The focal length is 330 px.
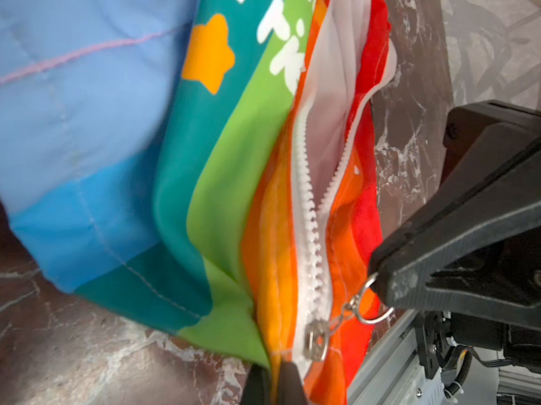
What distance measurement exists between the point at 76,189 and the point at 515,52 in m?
0.78

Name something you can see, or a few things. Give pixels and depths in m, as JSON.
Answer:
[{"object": "white zipper", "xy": [309, 226], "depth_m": 0.108}]

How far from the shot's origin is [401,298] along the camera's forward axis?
109 millimetres

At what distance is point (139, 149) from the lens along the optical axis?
0.11 m

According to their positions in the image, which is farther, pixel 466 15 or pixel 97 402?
pixel 466 15

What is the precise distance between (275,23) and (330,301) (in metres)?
0.10

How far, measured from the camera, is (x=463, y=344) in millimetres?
428

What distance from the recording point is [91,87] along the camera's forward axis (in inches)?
3.54

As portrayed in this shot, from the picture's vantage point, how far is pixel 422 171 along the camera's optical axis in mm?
456

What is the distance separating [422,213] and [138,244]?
0.10 meters

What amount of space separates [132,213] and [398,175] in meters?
0.35

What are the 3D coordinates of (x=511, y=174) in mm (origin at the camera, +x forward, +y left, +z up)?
(111, -82, 9)

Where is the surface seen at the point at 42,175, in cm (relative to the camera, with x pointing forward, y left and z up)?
(9.1, 6.3, 0.7)

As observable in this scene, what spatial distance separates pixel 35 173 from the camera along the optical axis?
0.09 m

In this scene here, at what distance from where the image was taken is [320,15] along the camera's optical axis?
6.37 inches

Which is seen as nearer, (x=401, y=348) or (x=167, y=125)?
(x=167, y=125)

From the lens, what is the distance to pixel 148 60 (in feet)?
0.34
